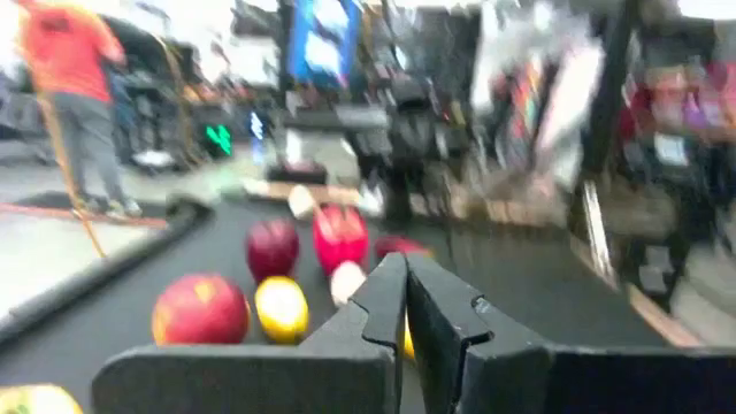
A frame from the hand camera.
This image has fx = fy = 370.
When you look at this photo, can you tell me which of the two, pixel (198, 184) or pixel (522, 298), is positioned farther away from the camera that took it? Answer: pixel (198, 184)
In this image, which is closer: pixel (182, 143) or pixel (524, 223)? Answer: pixel (524, 223)
If you measured from the camera, would pixel (257, 20) or pixel (36, 368) be closer? Answer: pixel (36, 368)
